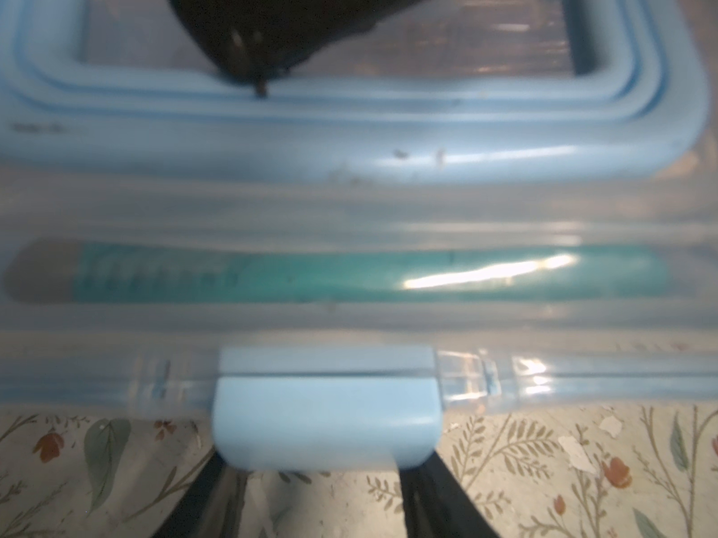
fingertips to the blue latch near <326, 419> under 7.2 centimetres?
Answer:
Yes.
